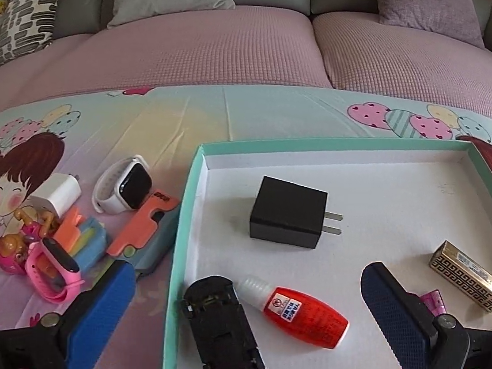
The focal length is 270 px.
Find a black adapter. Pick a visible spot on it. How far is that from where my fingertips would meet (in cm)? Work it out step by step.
Where the fingertips would meet: pixel (248, 258), depth ≈ 12.9 cm
Black adapter: pixel (289, 213), depth ≈ 18.7 cm
Ahead = object depth − fingertip depth = 18.7 − 12.9 = 5.8 cm
Right of the fingertips ≈ 2.9 cm
Down from the fingertips ≈ -1.6 cm
Straight-line distance = √(ahead² + right² + down²) = √(5.8² + 2.9² + (-1.6)²) = 6.7 cm
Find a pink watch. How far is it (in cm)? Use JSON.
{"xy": [48, 246], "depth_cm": 17.3}
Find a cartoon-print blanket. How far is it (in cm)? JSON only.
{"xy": [58, 139], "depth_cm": 31.1}
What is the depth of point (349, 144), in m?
0.23
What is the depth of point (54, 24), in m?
0.77
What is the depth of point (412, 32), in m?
0.54
